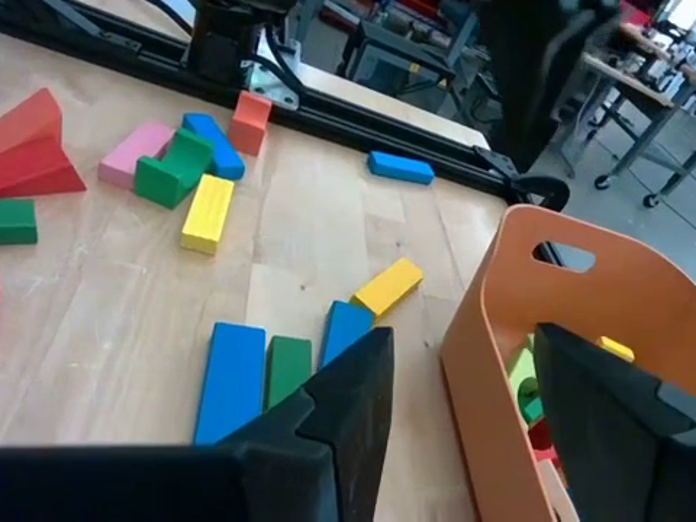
Q1. In the wrist cam, what up/down offset separates the end effector's pointing axis from the red block near (28,171) in inches? Use a full sentence.
A1. To bring the jaws onto the red block near (28,171) vertically in the wrist view, the gripper should travel 0.3 inches up.

Q2. Tell me whether the red block near (28,171) sits left of the fingers. Yes or no?
A2. yes

Q3. Do we move right or left to line up with the pink block near (147,139)? Use a full sentence.
A3. Compared with the jaws, the pink block near (147,139) is off to the left.

Q4. Suppose you drive the end effector forward by 17 inches. Would you still come up short of the red block near (28,171)? Yes or no?
A4. no

Q5. Tell me whether the yellow block near (202,229) sits left of the fingers. Yes or no?
A5. yes

Q6. Estimate how much forward motion is left before the fingertips draw level with the yellow block near (202,229). Measure in inches. Use a full sentence.
A6. Along where the gripper points, the separation between its tips and the yellow block near (202,229) is 8.0 inches.

